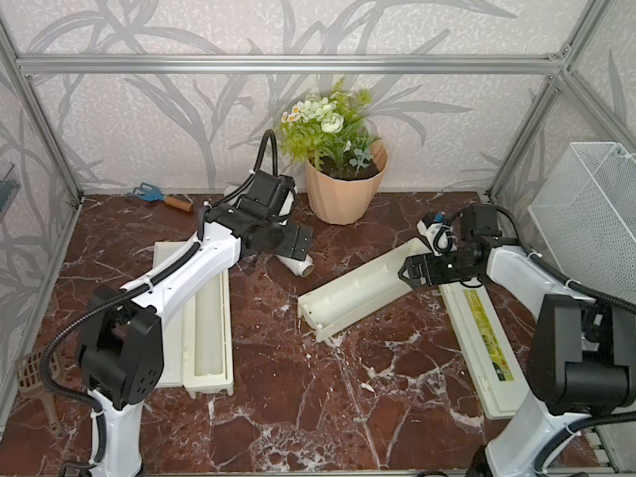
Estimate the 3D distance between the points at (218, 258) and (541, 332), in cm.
41.0
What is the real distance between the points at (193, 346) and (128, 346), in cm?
37.8
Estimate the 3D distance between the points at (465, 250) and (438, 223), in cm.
13.8
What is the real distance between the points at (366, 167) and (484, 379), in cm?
53.7
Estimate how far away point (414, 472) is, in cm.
79.4
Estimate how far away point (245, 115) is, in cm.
108.7
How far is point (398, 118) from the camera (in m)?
1.099
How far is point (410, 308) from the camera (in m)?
0.998
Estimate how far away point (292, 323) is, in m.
0.978
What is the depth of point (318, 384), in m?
0.893
